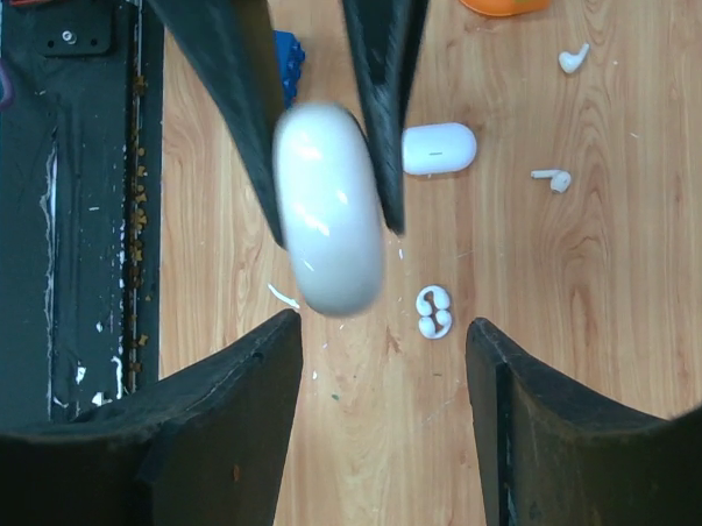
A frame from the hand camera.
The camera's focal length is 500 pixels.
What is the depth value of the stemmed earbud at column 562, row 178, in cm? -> ~39.3 cm
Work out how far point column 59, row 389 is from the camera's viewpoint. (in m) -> ~0.464 m
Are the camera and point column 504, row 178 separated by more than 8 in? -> yes
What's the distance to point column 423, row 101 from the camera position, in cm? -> ~42.5 cm
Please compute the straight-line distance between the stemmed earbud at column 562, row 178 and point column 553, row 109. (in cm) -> ~6.2 cm
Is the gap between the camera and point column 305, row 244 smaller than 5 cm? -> no
